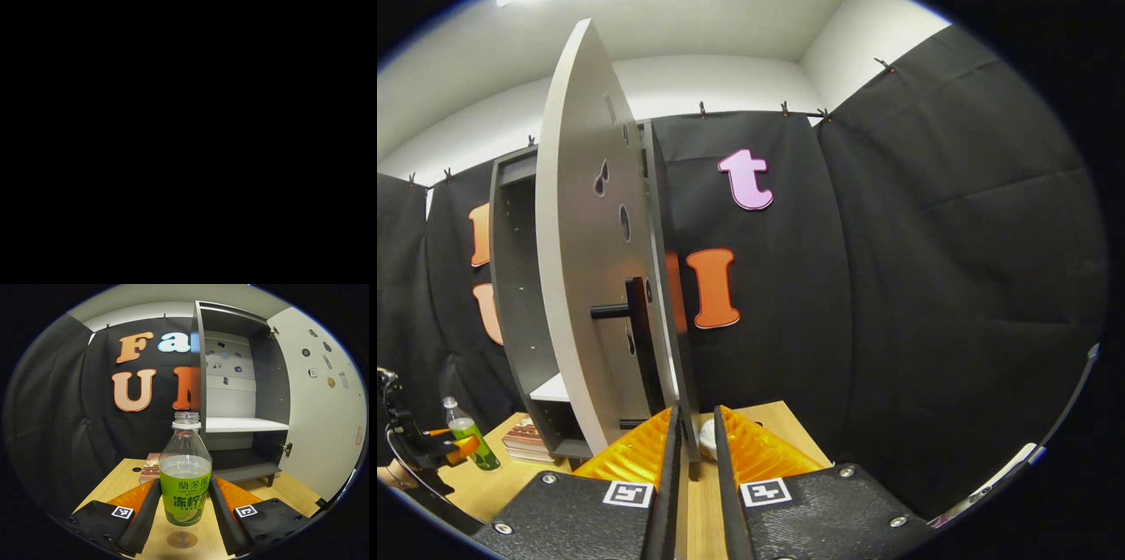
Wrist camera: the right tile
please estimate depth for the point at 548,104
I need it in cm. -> 5.9
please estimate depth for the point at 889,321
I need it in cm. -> 42.8
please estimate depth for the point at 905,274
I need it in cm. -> 39.4
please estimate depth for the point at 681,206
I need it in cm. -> 41.6
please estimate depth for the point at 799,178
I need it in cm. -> 46.8
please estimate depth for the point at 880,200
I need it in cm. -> 41.6
